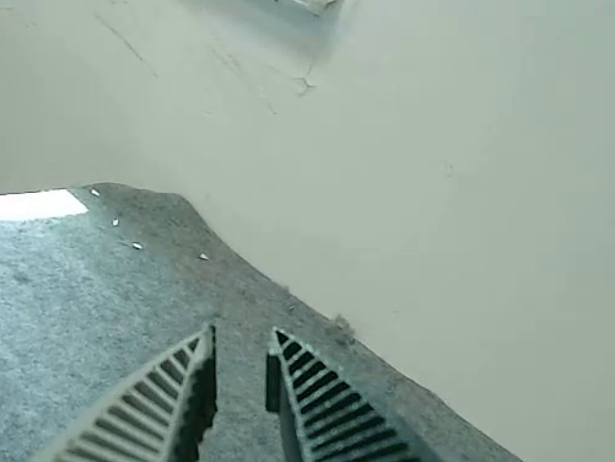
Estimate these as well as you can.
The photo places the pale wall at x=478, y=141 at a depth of 46.7 cm.
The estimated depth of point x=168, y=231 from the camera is 56.5 cm.
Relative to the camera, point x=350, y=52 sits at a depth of 51.0 cm.
